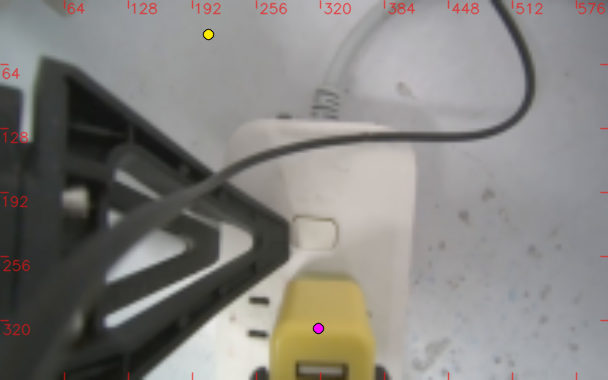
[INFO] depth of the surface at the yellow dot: 15 cm
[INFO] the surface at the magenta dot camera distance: 7 cm
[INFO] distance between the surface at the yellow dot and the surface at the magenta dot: 14 cm
